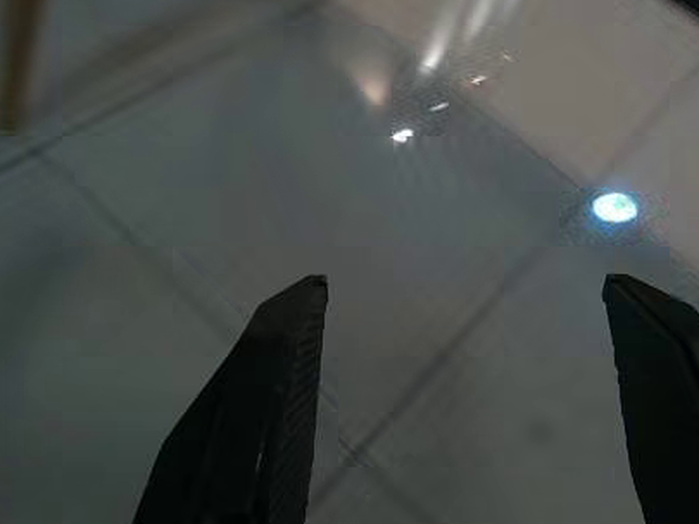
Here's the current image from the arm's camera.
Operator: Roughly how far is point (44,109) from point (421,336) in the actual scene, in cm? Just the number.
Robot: 60.3
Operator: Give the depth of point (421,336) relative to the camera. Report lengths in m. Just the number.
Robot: 0.893
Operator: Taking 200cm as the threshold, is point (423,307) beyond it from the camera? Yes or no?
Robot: No
